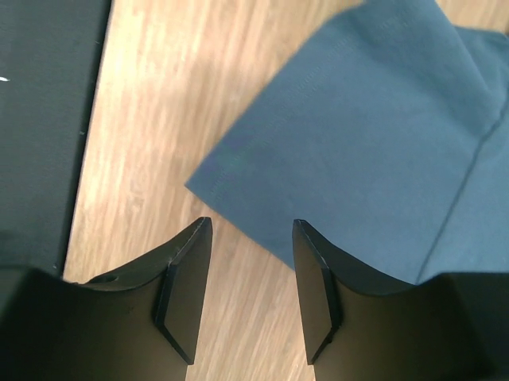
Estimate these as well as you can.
The blue cloth located at (374, 140), left or right of the fingertips, and how much? -> right by 7.7 cm
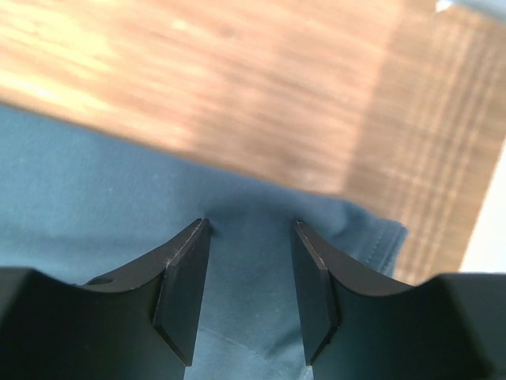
The blue cloth located at (90, 199), left or right of the fingertips, and how much? -> left by 7.6 cm
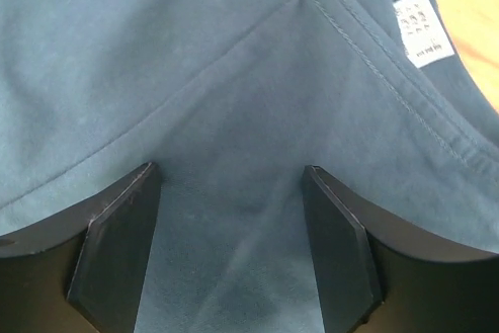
The cloth located at (104, 28), left or right of the fingertips, and how much? -> left by 4.5 cm
